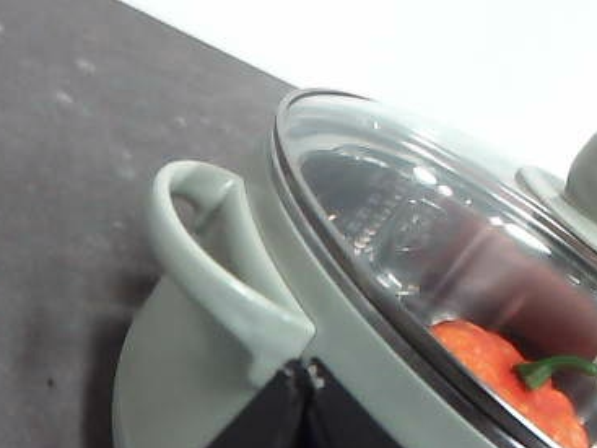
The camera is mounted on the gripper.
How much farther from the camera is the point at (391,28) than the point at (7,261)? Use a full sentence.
Depth-wise, the point at (391,28) exceeds the point at (7,261) by 0.514 m.
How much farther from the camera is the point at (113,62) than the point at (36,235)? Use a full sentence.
Depth-wise, the point at (113,62) exceeds the point at (36,235) by 0.237 m.
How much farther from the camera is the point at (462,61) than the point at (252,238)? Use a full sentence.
Depth-wise, the point at (462,61) exceeds the point at (252,238) by 0.692 m.
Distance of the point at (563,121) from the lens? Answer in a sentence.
The distance between the camera and the point at (563,121) comes out to 1.009 m.
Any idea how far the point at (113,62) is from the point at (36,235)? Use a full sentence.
A straight line from the point at (113,62) to the point at (36,235) would be 0.274 m long.
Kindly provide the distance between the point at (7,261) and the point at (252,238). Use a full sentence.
A string stretched from the point at (7,261) to the point at (252,238) would measure 0.175 m.
